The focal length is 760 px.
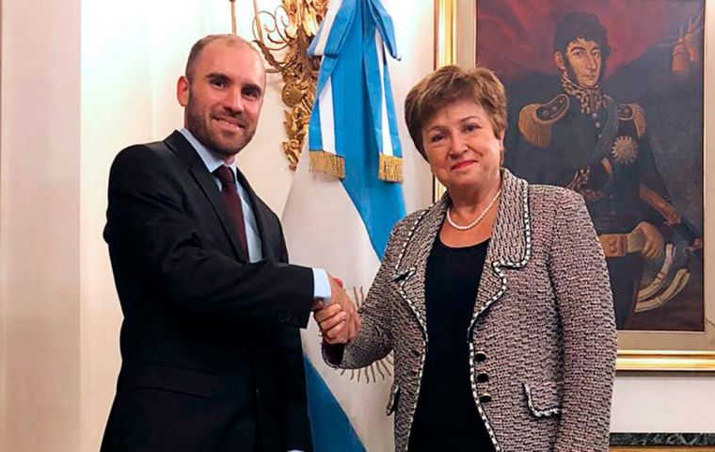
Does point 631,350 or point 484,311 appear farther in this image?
point 631,350

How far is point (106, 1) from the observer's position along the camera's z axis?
7.16 ft

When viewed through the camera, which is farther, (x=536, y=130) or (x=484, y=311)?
(x=536, y=130)

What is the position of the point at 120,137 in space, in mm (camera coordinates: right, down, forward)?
(-700, -260, 2246)

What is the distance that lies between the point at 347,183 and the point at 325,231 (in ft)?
0.52

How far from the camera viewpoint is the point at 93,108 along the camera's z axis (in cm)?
210

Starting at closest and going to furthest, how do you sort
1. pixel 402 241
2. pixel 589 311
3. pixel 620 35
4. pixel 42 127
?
pixel 589 311 → pixel 402 241 → pixel 42 127 → pixel 620 35

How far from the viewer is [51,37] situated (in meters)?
2.08

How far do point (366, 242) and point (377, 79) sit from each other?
0.49m

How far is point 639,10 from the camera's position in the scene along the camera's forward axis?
2.45 m

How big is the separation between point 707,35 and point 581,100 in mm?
465

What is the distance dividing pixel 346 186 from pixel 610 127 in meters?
0.88

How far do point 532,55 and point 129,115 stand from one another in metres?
1.29

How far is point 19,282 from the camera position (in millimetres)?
2082

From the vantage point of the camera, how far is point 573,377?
142 cm

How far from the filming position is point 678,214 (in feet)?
7.92

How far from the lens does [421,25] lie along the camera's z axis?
2516mm

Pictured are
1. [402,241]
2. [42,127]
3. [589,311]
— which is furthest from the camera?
[42,127]

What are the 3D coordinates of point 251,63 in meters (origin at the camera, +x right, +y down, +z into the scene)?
(-0.24, -0.37, 1.72)

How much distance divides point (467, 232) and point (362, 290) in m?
0.66

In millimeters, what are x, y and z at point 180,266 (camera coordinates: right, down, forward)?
(-335, 77, 1436)

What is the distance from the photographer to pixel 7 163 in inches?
82.4
